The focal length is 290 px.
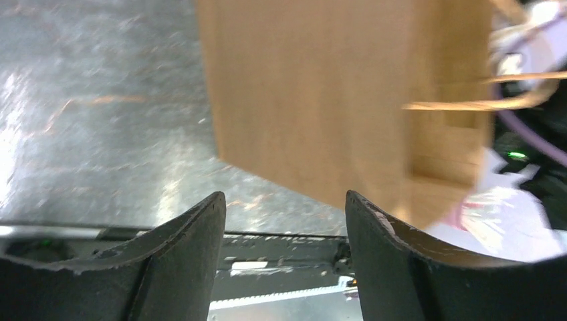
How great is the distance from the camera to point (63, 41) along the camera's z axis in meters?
0.306

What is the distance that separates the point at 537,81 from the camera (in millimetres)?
255

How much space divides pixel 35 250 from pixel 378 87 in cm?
38.5

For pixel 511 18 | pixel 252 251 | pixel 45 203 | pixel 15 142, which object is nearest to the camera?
pixel 511 18

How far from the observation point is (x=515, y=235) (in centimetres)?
72.0

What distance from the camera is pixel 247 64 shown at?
31.2cm

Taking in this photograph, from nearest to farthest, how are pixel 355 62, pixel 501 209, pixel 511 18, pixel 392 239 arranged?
pixel 392 239
pixel 355 62
pixel 511 18
pixel 501 209

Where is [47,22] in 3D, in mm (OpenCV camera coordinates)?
(-249, -144, 297)

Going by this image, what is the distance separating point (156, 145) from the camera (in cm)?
38.1

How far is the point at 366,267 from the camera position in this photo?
0.356 feet

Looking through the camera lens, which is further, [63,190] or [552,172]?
[63,190]

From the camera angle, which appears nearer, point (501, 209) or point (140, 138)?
point (140, 138)

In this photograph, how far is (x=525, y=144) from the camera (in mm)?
277

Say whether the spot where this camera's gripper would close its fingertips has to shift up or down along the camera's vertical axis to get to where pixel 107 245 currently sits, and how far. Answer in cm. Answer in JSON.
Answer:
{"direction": "down", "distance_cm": 8.8}

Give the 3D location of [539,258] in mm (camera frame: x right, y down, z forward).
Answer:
(596, 230, 678)

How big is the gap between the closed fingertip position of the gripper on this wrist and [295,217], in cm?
41.2

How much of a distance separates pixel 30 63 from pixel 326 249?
0.560 meters

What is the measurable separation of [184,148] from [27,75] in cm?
17.9

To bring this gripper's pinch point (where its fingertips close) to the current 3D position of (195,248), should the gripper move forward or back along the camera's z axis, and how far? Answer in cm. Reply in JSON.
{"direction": "back", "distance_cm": 5.0}

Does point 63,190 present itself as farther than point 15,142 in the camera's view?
Yes

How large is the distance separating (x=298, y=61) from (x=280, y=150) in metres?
0.094

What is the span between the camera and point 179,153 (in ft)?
1.318

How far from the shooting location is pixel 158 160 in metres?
0.386

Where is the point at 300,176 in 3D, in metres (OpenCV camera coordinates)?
(0.012, 0.015, 0.288)

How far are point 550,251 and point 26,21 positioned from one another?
1014 mm

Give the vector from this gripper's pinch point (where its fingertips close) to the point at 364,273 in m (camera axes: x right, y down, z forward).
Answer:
(0.032, 0.025, -0.038)

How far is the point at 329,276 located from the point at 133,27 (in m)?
0.582
